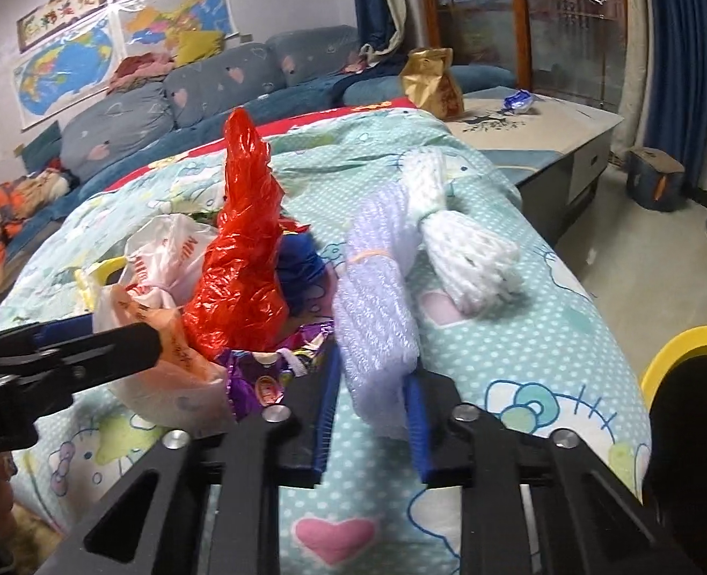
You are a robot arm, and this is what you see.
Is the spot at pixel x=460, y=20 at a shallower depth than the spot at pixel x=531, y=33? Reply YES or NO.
NO
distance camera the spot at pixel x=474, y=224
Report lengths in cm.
19.1 centimeters
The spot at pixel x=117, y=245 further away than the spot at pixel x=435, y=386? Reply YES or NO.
YES
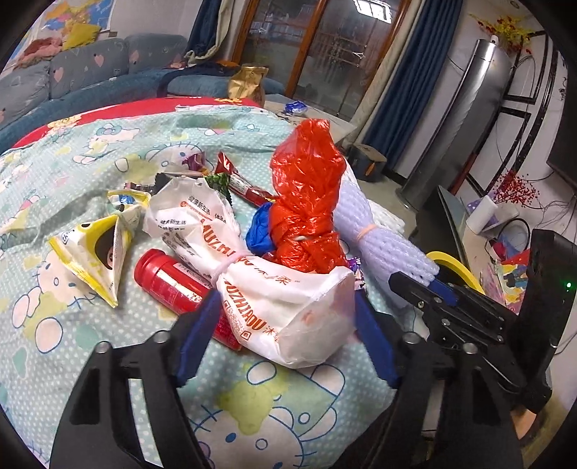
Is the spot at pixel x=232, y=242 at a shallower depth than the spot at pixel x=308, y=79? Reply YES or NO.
YES
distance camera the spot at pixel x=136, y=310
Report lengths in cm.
12.7 centimeters
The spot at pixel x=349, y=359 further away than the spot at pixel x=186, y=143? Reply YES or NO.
NO
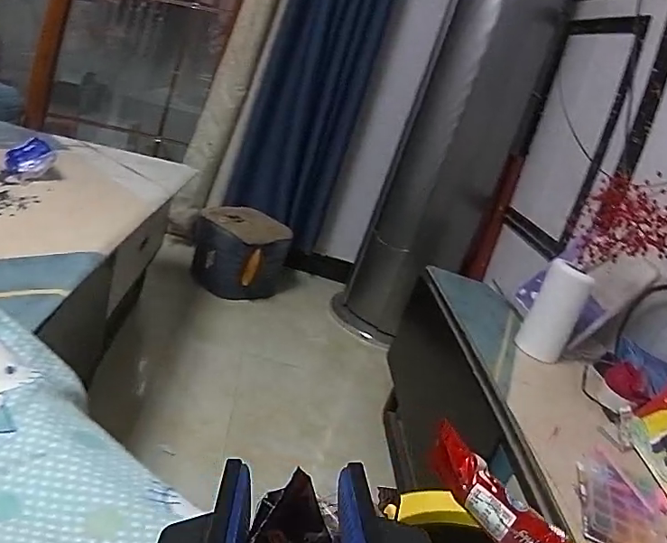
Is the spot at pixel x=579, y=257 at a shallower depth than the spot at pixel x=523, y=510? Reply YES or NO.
NO
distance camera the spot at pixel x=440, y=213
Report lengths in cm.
182.4 centimeters
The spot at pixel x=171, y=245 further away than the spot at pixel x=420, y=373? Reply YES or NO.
YES
